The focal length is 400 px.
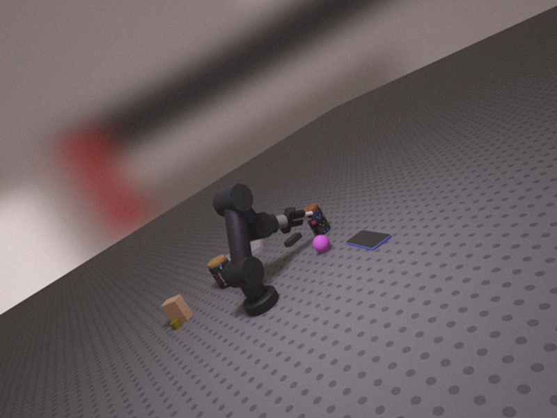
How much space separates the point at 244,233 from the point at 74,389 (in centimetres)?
82.3

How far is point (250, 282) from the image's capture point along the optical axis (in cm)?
110.2

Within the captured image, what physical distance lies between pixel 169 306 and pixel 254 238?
404 mm

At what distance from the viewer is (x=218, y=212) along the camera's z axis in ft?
3.862

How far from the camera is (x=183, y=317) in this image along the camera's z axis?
137.1 centimetres

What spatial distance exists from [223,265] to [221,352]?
0.442 meters

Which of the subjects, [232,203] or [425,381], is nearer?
[425,381]

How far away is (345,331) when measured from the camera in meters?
0.848

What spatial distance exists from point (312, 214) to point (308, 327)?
560mm

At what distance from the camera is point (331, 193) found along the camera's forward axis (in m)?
1.923

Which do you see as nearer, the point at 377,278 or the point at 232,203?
the point at 377,278

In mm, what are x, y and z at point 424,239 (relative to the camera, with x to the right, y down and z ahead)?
(381, 79, 1035)

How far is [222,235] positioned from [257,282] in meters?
1.234

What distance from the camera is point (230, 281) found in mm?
1137

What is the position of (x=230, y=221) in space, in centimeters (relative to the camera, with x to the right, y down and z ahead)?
(-13.7, 3.5, 114.0)

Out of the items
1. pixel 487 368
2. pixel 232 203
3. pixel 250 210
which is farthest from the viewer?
pixel 250 210

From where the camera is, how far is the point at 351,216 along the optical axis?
148.3 centimetres

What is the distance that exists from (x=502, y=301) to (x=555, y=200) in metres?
0.348

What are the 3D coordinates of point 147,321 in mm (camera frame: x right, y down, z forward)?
(-530, 454, 1602)

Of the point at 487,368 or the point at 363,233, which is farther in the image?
the point at 363,233

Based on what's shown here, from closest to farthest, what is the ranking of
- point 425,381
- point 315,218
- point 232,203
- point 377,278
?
point 425,381
point 377,278
point 232,203
point 315,218

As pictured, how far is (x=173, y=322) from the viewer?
53.39 inches

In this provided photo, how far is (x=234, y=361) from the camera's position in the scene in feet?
3.186
